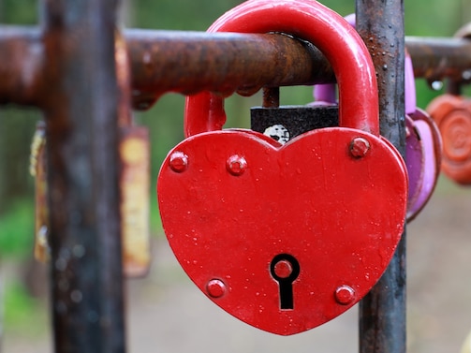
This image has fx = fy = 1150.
Could you estimate how far the padlock shackle at <308, 30> is from the camera? Answer: 13.1 in
Relative to the camera, is the black lock body at <292, 120> nearer than the brass padlock at <127, 182>? Answer: Nope
Distance from camera: which is greater, the spot at <120, 187> or the red heart-shaped padlock at <287, 192>? Answer: The red heart-shaped padlock at <287, 192>
Tell me the distance between the purple padlock at <414, 139> and the padlock shackle at <308, 30>. Answer: 2.7 in
Find the distance between the spot at <380, 185> and the camera. Answer: 12.7 in
depth of the purple padlock at <414, 139> Answer: 15.1 in
Has the spot at <62, 159> got more than 20 in of space between it and the camera? Answer: Nope
